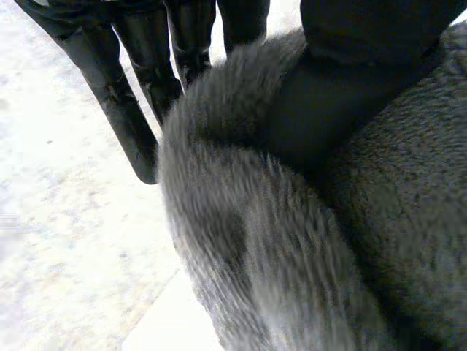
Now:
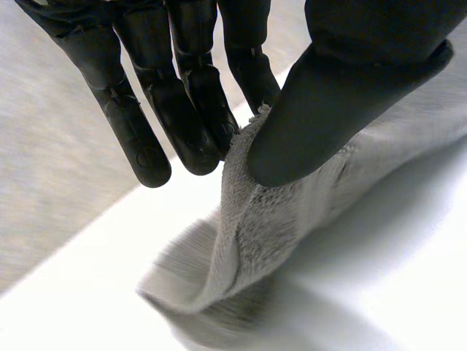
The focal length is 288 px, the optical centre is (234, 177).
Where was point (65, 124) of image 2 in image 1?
[128, 162]
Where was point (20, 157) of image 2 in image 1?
[88, 210]
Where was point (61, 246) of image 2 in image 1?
[150, 303]
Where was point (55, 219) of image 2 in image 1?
[137, 273]
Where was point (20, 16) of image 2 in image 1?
[62, 54]
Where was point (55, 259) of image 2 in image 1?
[148, 323]
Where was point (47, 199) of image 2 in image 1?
[125, 251]
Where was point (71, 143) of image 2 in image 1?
[139, 182]
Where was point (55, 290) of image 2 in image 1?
out of view
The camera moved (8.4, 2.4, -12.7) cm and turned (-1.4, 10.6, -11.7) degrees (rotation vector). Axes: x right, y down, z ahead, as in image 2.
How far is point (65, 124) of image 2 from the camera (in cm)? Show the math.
Same point in image 1: (128, 162)
Lens distortion: small
Corrected for the turn = (128, 162) rotated by (1.4, -10.6, 11.7) degrees = (69, 124)
Shift in x = 69 - 65 = 4 px, too small to triangulate
Estimated depth ≈ 60.0 cm
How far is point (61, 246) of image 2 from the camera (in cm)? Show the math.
Same point in image 1: (150, 303)
Lens distortion: small
Corrected for the turn = (150, 303) rotated by (1.4, -10.6, 11.7) degrees = (64, 278)
Shift in y = 278 - 246 = 32 px
Pixels from centre = 278 - 177 = 101 px
Depth = (focal length × move down - pixels from centre × move ahead) / shift = (288 × 2.4 - 101 × (-12.7)) / 32 = (691.2 - (-1282.7)) / 32 = 1973.9 / 32 = 61.7 cm
